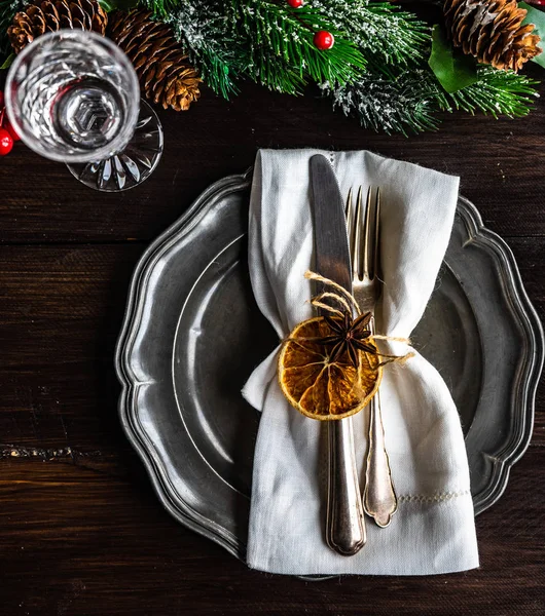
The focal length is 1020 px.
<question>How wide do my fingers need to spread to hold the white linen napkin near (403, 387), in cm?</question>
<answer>11.6 centimeters.</answer>
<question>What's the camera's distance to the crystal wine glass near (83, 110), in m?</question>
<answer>0.595 meters.</answer>
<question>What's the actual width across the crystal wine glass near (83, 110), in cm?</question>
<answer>7.2 centimeters.</answer>
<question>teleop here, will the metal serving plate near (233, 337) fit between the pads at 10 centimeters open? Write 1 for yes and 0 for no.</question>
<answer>0</answer>
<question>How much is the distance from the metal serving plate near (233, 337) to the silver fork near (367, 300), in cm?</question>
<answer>8.4 centimeters.</answer>
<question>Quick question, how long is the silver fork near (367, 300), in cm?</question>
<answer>20.0 centimeters.</answer>
